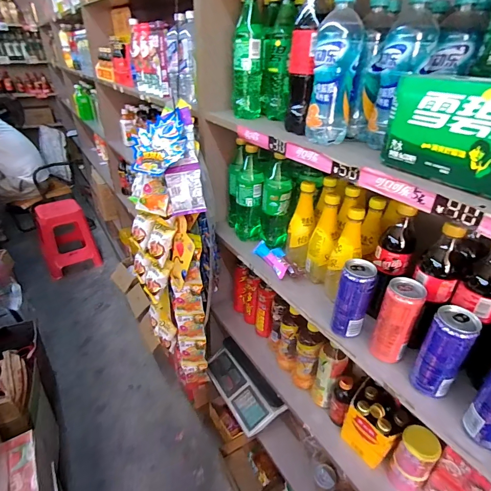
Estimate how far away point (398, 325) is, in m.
0.519
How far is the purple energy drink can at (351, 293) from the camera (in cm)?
58.9
